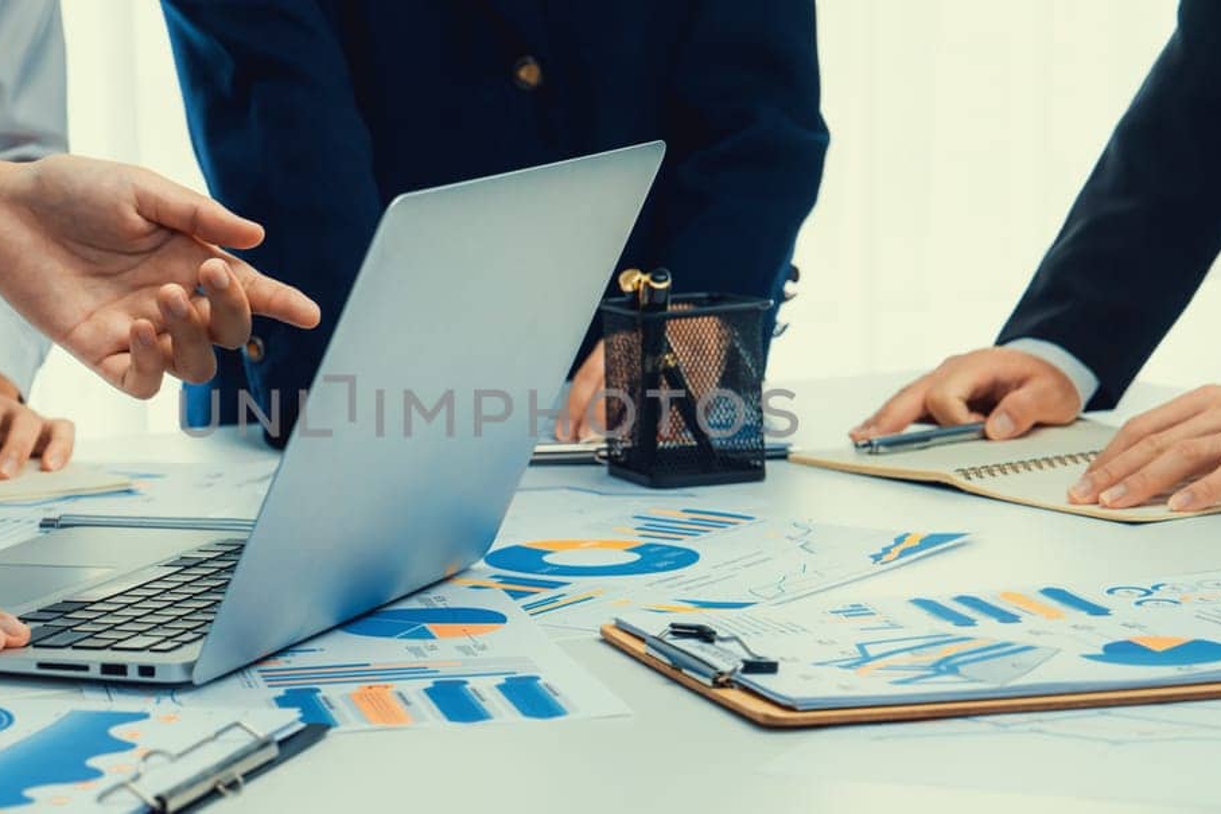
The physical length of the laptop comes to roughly 30.7 cm.
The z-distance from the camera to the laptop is 88.9 cm.
